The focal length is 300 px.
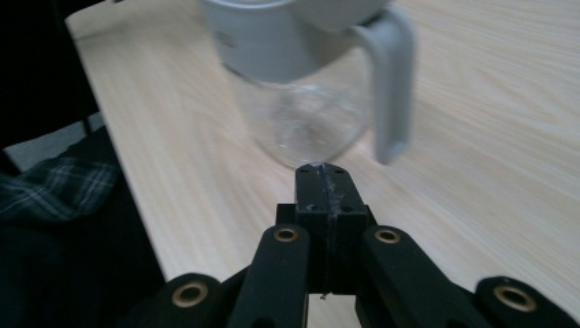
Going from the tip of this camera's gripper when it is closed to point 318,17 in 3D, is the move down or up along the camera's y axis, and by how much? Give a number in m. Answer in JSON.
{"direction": "up", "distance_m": 0.059}

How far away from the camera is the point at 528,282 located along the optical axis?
0.13 meters

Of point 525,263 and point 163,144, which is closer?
point 525,263

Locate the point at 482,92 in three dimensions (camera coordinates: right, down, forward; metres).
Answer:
(0.136, -0.051, 0.209)

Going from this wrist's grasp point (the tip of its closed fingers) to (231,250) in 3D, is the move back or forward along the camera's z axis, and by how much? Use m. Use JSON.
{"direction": "forward", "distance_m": 0.052}

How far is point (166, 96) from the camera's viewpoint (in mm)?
274

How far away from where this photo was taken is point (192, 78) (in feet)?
0.94

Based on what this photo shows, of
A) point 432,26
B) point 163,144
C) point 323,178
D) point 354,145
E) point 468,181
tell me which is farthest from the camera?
point 432,26

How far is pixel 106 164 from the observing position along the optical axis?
34.0 cm

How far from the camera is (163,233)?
0.18 metres

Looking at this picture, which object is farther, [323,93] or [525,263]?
[323,93]

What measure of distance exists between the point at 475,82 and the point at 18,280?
0.38 metres

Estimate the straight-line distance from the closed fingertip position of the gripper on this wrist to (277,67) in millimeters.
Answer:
56

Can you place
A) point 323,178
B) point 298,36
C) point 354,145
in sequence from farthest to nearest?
point 354,145, point 298,36, point 323,178

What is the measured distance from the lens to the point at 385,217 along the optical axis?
161mm

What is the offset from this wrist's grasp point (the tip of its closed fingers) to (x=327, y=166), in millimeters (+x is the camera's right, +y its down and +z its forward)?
(6, -6, 5)

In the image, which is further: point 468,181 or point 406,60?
point 468,181

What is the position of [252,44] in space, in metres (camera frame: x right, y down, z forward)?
(-0.016, -0.051, 0.128)

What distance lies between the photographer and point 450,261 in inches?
5.57

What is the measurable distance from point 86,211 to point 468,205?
1.130 feet

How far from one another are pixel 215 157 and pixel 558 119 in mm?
222

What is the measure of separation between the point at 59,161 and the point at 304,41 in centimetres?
34.7

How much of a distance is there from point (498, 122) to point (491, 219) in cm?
7.4

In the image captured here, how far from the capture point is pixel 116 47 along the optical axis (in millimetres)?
365

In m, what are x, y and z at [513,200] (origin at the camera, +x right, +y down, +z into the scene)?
(0.118, 0.019, 0.155)

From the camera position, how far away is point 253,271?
2.32 inches
